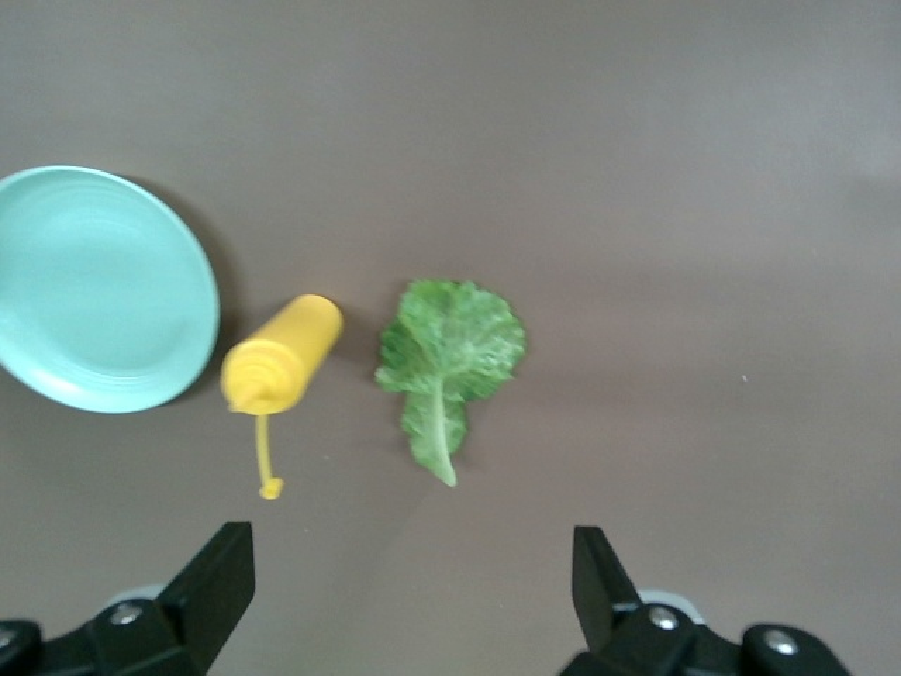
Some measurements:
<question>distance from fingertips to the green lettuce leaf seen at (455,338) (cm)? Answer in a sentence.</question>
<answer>Measured from the fingertips, the green lettuce leaf seen at (455,338) is 28.8 centimeters away.</answer>
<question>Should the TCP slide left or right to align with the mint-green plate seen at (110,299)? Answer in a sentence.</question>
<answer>From the hand's current position, the mint-green plate seen at (110,299) is to the left.</answer>
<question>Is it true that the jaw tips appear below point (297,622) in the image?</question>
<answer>Nope.</answer>
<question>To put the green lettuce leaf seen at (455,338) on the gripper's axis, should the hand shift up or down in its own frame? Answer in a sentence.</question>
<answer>For pointing at the green lettuce leaf seen at (455,338), the required vertical shift in gripper coordinates is up.</answer>
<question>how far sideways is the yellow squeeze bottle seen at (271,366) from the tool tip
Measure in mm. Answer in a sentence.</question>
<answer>Seen from the wrist camera, the yellow squeeze bottle seen at (271,366) is offset from the fingertips by 94 millimeters left.</answer>
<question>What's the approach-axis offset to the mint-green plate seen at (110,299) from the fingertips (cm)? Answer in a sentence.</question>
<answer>The mint-green plate seen at (110,299) lies ahead of the gripper tips, along the gripper axis, by 29.7 centimeters.</answer>
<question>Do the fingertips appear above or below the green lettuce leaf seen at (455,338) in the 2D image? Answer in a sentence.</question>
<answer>The fingertips appear below the green lettuce leaf seen at (455,338) in the 2D image.</answer>
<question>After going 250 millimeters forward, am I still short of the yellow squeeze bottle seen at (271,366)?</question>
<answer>nope</answer>
